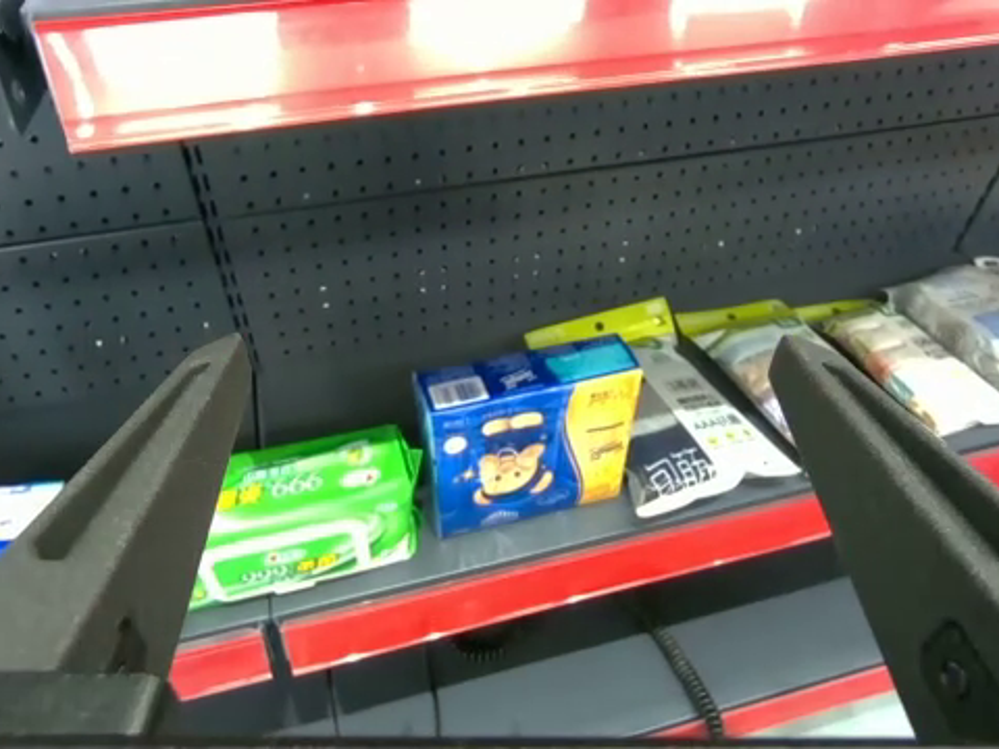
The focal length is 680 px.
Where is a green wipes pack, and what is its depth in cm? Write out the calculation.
Location: (313, 523)
Edge pixels: (290, 446), (316, 581)
Size in pixels = √((316 − 290)² + (581 − 446)²) = 137 px
Physical size ≈ 10.1 cm
Distance = focal length × physical size / size in pixels = 680 × 10.1 / 137 = 50.1 cm
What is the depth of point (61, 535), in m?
0.08
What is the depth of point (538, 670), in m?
0.86
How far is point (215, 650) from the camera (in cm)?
49.9
